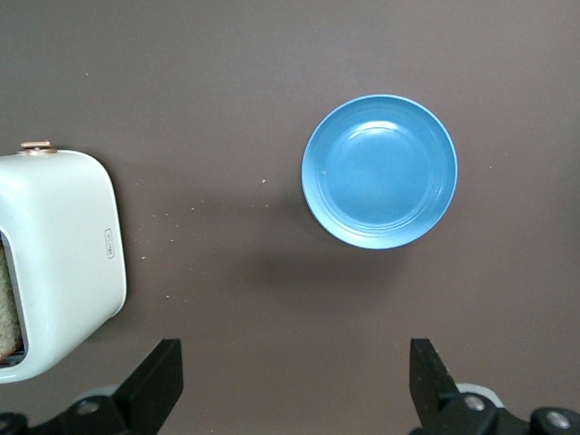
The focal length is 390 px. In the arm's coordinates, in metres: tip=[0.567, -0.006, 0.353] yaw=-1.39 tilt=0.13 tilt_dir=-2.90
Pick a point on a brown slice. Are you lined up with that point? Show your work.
Brown slice: at (7, 307)
Going straight down, the gripper lands at: (311, 192)
Offset right in the picture ~ -0.293 m
Offset up in the picture ~ -0.078 m
Picture right, in the arm's axes = (cos(yaw), sin(yaw)) = (cos(-1.39), sin(-1.39)) = (0.180, -0.984)
Picture up, in the arm's axes = (-sin(yaw), cos(yaw)) = (0.984, 0.180)
Move = offset right * picture right + offset up * picture up = -0.293 * (0.180, -0.984) + (-0.078) * (0.984, 0.180) = (-0.129, 0.274) m
New position = tip + move = (0.567, -0.006) + (-0.129, 0.274) = (0.438, 0.268) m
Length of the move = sqrt((-0.129)**2 + 0.274**2) = 0.303 m
Lined up (within 0.02 m)? 0.303 >= 0.02, so no
